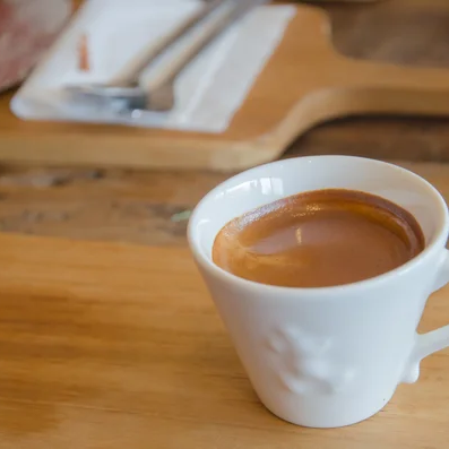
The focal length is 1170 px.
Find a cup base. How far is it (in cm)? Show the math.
Location: (322, 416)
Endpoints: (268, 411), (387, 404)
Size in the image = sqrt((387 - 268)**2 + (411 - 404)**2) = 119 px
Actual size ~ 3.6 cm
Distance = focal length * actual size / size in the image = 1170 * 3.6 / 119 = 35.4 cm
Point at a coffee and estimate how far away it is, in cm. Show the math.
Location: (319, 239)
Endpoints: (213, 248), (421, 232)
Size in the image = sqrt((421 - 213)**2 + (248 - 232)**2) = 209 px
Actual size ~ 6.3 cm
Distance = focal length * actual size / size in the image = 1170 * 6.3 / 209 = 35.3 cm
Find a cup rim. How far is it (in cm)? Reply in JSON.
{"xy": [327, 288], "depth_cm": 31.1}
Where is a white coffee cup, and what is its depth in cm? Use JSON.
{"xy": [348, 319], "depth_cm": 31.8}
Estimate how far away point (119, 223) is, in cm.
47.2
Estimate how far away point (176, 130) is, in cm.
51.2
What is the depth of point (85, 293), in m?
0.413
